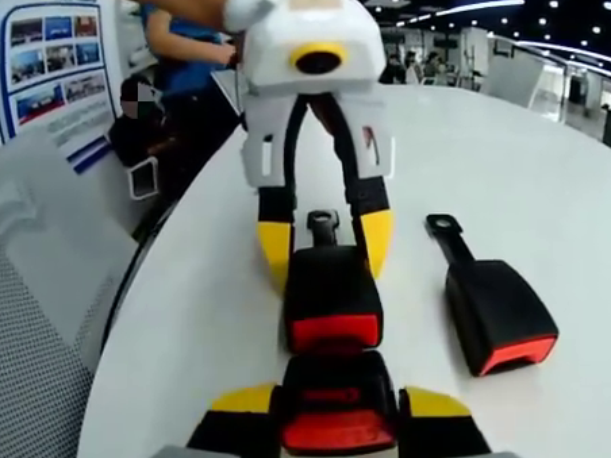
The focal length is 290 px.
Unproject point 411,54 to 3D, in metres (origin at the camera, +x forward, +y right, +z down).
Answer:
(5.303, 2.255, -4.061)

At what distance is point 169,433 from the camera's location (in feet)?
0.372

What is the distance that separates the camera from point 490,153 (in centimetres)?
39.2

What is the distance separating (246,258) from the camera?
0.768ft

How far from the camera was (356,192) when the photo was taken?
0.179m

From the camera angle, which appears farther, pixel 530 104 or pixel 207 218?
pixel 530 104

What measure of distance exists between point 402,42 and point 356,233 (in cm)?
719.1

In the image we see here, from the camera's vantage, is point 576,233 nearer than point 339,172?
Yes

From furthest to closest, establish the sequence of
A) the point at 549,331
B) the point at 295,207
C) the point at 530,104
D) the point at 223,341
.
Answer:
the point at 530,104, the point at 295,207, the point at 223,341, the point at 549,331

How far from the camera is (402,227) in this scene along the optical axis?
24.0cm

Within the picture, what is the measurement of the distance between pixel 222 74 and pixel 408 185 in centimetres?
90.7

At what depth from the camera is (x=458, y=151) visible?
1.299ft

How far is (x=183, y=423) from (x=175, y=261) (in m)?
0.157

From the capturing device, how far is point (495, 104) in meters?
0.891

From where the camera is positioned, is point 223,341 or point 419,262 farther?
point 419,262

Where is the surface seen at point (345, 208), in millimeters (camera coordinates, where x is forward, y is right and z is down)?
(279, 39, -20)

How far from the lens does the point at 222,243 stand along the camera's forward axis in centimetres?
25.9

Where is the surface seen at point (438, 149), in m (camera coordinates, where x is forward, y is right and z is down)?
(0.411, 0.209, -0.134)

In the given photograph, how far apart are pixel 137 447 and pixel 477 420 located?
0.608 feet

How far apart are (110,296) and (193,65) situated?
92.9 centimetres

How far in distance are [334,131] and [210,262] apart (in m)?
0.147

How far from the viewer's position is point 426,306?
16.5cm

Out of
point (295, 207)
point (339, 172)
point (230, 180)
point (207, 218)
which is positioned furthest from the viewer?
point (230, 180)
